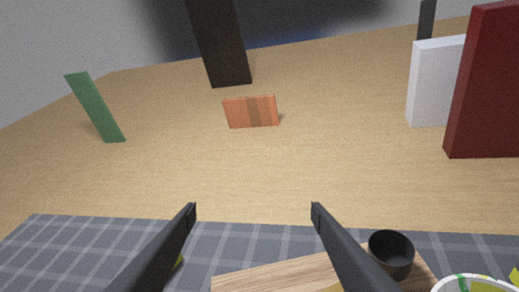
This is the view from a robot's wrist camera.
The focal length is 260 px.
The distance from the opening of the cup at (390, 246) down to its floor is 0.033 meters.
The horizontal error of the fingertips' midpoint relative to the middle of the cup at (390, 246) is 0.156 meters.
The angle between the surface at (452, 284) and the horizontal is 77 degrees.
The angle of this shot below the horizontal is 32 degrees.
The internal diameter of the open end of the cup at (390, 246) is 0.048 meters.
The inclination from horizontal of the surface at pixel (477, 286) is 71 degrees.
